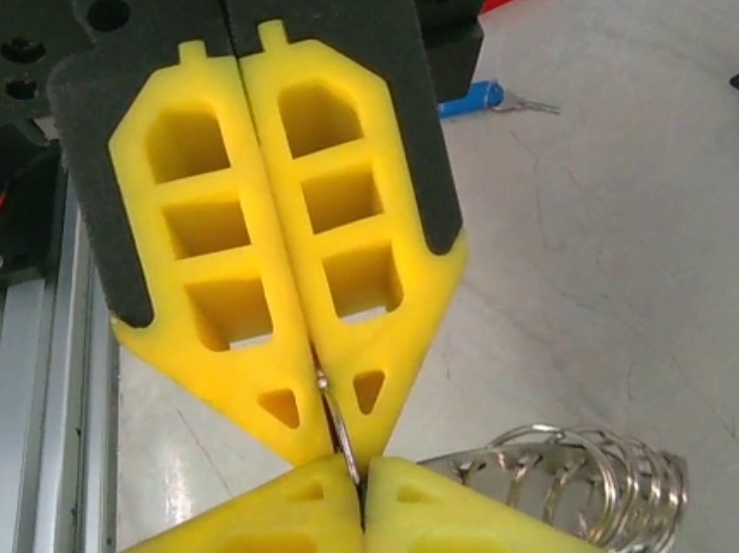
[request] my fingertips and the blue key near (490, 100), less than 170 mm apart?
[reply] Nope
